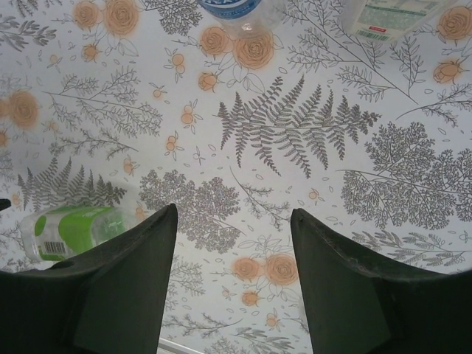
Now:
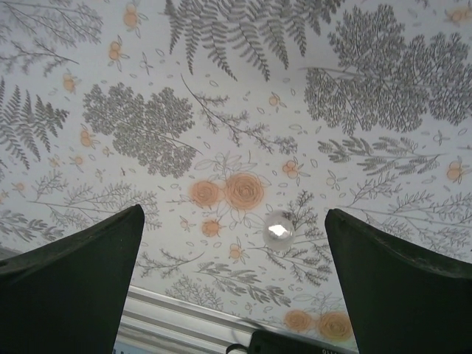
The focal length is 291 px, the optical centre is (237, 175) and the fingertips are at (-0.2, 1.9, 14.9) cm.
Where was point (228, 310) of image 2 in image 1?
out of view
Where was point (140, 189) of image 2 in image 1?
[187, 260]
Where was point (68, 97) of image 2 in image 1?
[127, 178]
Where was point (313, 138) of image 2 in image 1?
[348, 229]
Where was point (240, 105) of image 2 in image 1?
[282, 196]
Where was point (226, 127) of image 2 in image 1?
[269, 214]
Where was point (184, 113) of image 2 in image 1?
[231, 199]
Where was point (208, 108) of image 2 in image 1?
[253, 197]
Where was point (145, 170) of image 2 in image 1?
[193, 245]
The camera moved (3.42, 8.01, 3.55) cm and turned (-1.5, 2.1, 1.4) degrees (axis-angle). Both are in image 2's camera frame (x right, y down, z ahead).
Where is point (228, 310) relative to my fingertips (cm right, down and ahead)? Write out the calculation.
In image 1: out of view, so can't triangulate
Estimated depth: about 33.4 cm
Right of the camera = (x - centre x) * depth / focal length = (228 - 237) * 33.4 / 291 = -1.0 cm
Down from the camera = (y - centre y) * depth / focal length = (310 - 175) * 33.4 / 291 = 15.5 cm
From the fingertips = (right, down, depth) - fingertips = (-1.0, 15.5, 33.4) - (-0.2, 1.9, 14.9) = (-0.8, 13.6, 18.5) cm
Would closing now pinch that exact spot? no
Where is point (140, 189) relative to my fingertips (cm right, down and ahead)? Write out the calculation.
In image 1: (187, 260)
Lens distortion: small
Corrected for the turn = (187, 260) rotated by (1.5, -2.1, -1.4) degrees = (178, 254)
Disparity in y = 254 - 189 = 65 px
Pixels from centre = 254 - 175 = 79 px
Depth = (focal length * move down - pixels from centre * move ahead) / disparity = (291 * 8.01 - 79 * 3.55) / 65 = (2330.91 - 280.45) / 65 = 2050.46 / 65 = 31.5 cm
Right of the camera = (x - centre x) * depth / focal length = (140 - 237) * 31.5 / 291 = -10.5 cm
Down from the camera = (y - centre y) * depth / focal length = (189 - 175) * 31.5 / 291 = 1.5 cm
From the fingertips = (right, down, depth) - fingertips = (-10.5, 1.5, 31.5) - (-0.2, 1.9, 14.9) = (-10.3, -0.4, 16.6) cm
Would closing now pinch that exact spot? no
